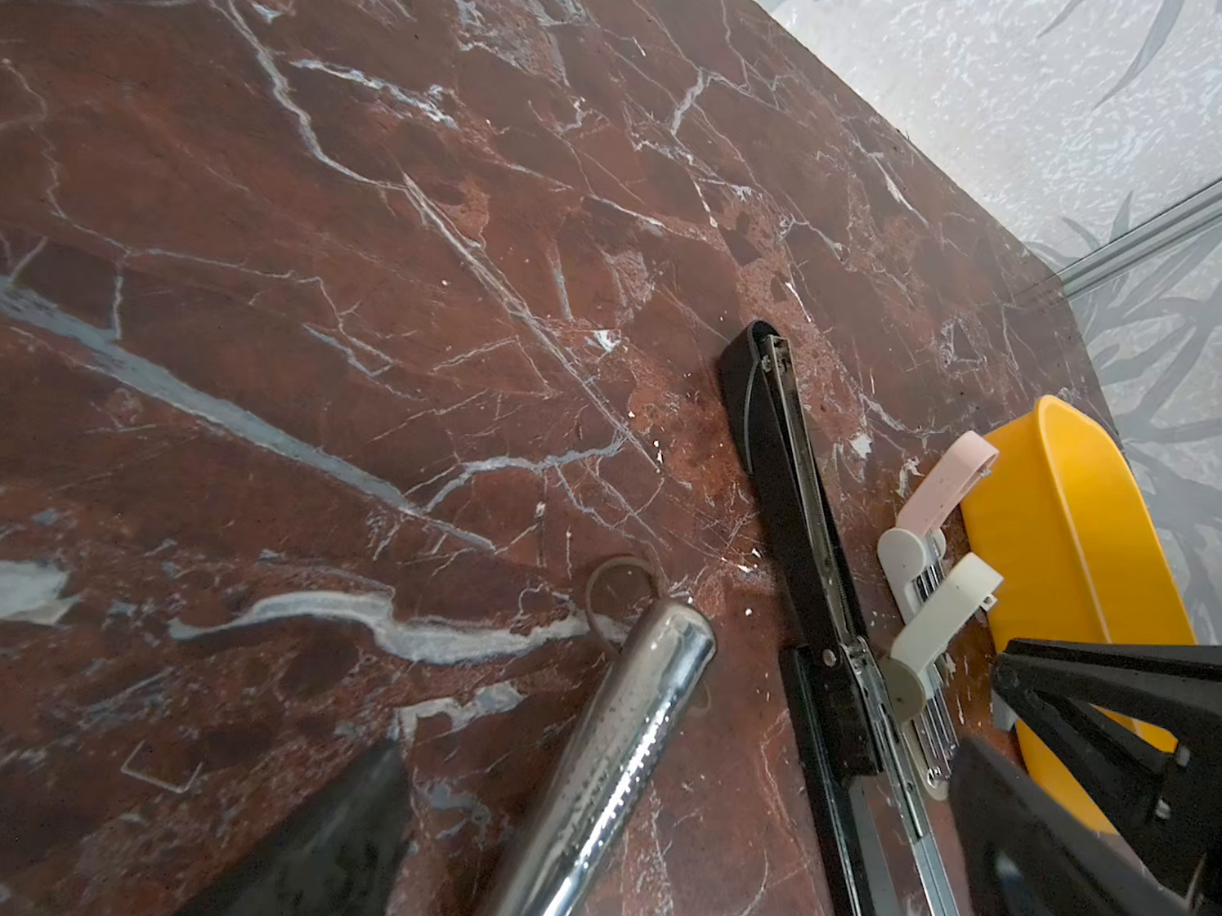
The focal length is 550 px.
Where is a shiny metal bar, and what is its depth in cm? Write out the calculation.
Location: (623, 733)
Edges: (557, 765), (634, 806)
Apparent size = sqrt((634 - 557)^2 + (806 - 765)^2) = 87 px
True size: about 2.3 cm
Depth = focal length * true size / apparent size = 550 * 2.3 / 87 = 14.5 cm
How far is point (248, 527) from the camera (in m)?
0.142
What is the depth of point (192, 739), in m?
0.124
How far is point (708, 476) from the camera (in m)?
0.245
